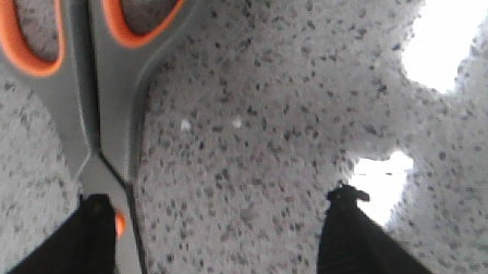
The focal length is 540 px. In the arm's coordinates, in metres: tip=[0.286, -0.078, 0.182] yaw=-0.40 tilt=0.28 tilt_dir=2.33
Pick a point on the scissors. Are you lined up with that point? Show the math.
Scissors: pixel (94, 51)
Going straight down, the gripper lands at: (262, 145)
Gap right in the image ≈ -0.055 m
Gap up in the image ≈ 0.027 m
Image right, in the arm's axes = (cos(yaw), sin(yaw)) = (cos(-0.40), sin(-0.40)) = (0.921, -0.389)
Image up, in the arm's axes = (-sin(yaw), cos(yaw)) = (0.389, 0.921)
Move = gap right × image right + gap up × image up = -0.055 × (0.921, -0.389) + 0.027 × (0.389, 0.921) = (-0.040, 0.046) m
Goal = tip + move = (0.286, -0.078) + (-0.040, 0.046) = (0.246, -0.032) m
Length of the move = √((-0.040)² + 0.046²) = 0.061 m
Lined up (within 0.02 m)? 0.061 ≥ 0.02, so no
